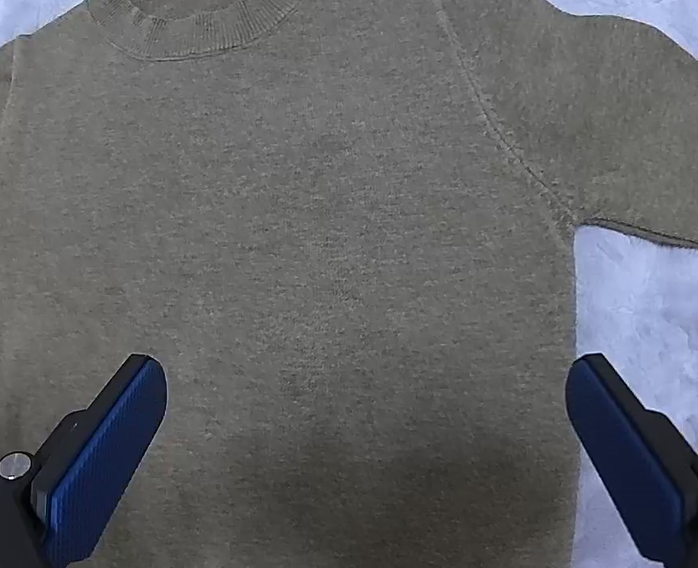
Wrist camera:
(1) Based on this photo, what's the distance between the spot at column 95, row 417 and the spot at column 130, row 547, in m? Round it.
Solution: 0.22 m
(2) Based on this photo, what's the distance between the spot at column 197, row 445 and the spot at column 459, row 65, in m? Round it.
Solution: 0.27 m
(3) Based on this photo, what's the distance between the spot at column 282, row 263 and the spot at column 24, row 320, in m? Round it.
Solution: 0.18 m
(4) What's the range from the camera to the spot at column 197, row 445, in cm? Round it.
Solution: 25 cm
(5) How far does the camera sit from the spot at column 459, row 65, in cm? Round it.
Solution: 27 cm
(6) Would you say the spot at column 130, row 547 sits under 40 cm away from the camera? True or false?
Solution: true
